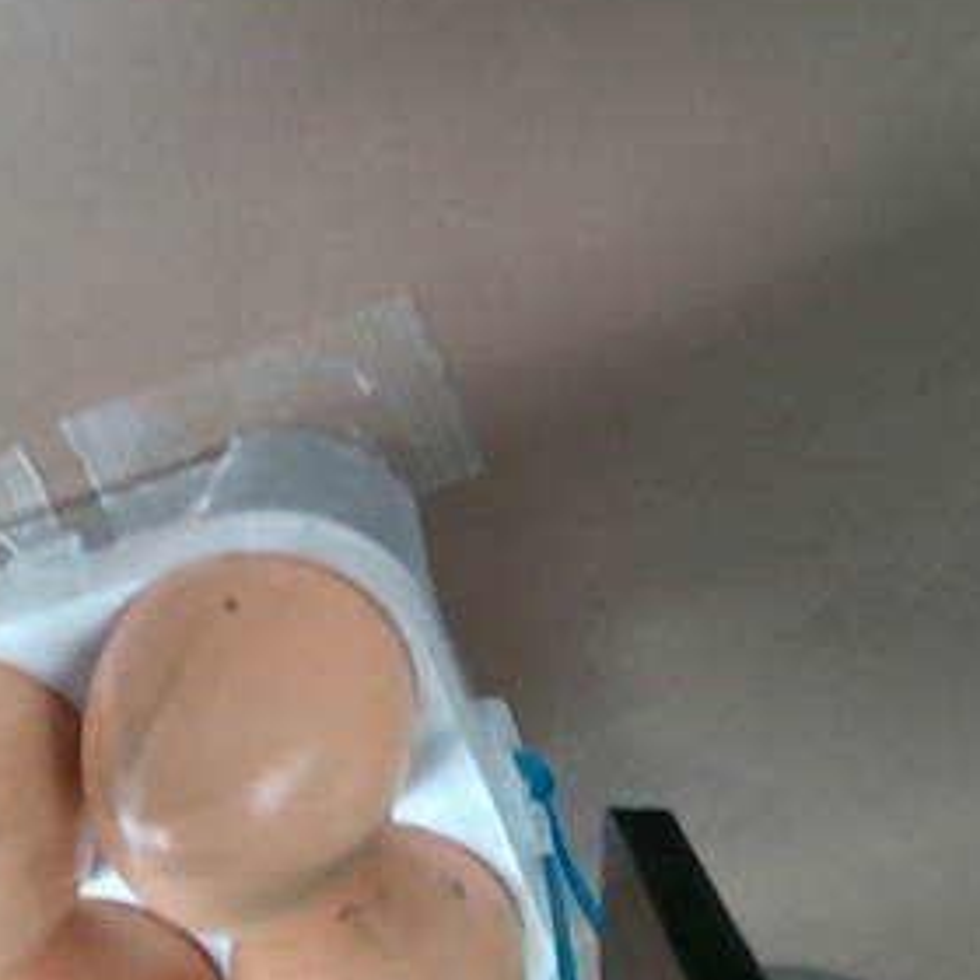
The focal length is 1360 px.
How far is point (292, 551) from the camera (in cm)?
17.6
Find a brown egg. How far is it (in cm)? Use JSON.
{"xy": [246, 733], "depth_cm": 15.9}
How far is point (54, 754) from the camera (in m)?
0.179
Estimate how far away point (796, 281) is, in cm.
19.0
